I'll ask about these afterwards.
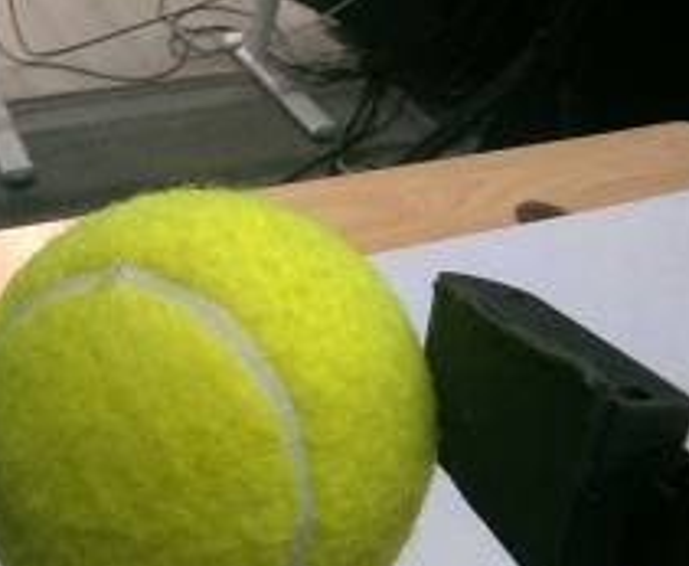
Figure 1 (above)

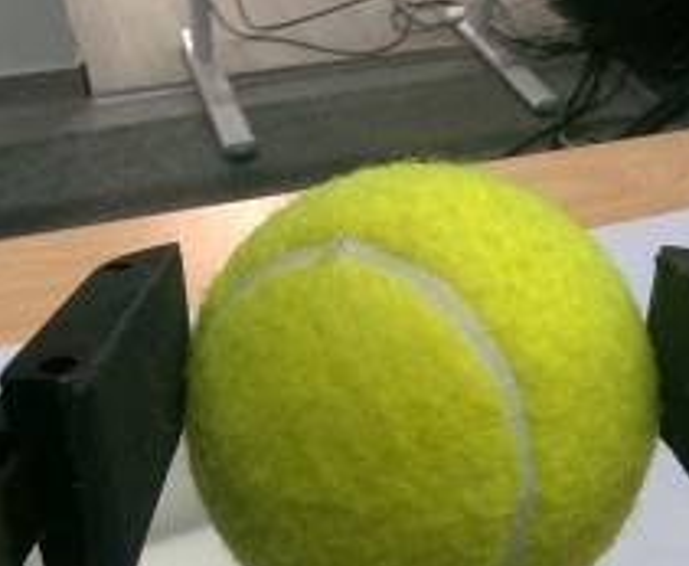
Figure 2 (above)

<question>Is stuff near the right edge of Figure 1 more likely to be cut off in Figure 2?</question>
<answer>yes</answer>
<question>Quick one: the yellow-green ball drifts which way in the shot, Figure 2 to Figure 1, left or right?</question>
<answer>left</answer>
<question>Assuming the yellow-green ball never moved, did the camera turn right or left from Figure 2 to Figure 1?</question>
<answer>right</answer>
